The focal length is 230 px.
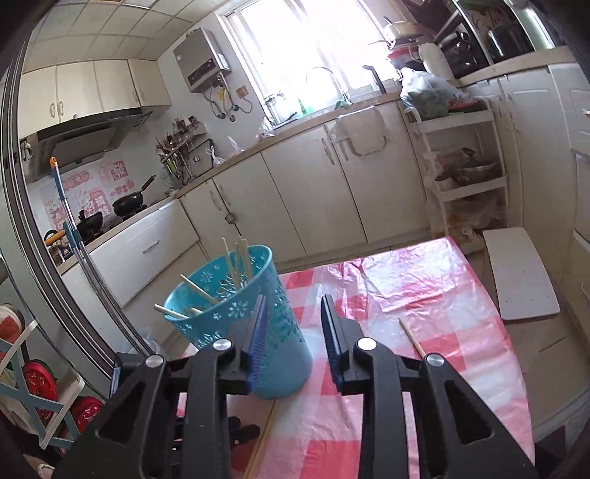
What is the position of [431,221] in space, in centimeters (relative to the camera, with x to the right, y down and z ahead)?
(61.4, -11.5, 88.4)

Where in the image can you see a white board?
[520,272]

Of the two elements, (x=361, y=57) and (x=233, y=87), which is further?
(x=233, y=87)

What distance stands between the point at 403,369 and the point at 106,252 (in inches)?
50.78

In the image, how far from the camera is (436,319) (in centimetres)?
23.1

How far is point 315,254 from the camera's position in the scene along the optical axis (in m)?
1.34

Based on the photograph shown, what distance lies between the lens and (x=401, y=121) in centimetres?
84.3

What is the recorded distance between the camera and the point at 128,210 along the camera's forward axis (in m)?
1.28

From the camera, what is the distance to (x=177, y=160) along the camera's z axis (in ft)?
5.63

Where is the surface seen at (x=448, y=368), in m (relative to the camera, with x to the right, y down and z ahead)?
(0.055, 0.043, 0.058)

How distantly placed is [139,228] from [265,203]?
2.501 ft

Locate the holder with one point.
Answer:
(235, 317)

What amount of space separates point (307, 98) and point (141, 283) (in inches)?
64.67

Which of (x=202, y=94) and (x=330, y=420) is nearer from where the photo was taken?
(x=330, y=420)

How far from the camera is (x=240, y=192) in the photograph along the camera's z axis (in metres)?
1.27

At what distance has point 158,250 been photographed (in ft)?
3.93

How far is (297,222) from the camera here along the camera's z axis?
1.27 metres

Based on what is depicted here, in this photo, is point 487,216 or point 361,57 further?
point 361,57

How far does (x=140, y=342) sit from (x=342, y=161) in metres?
1.13
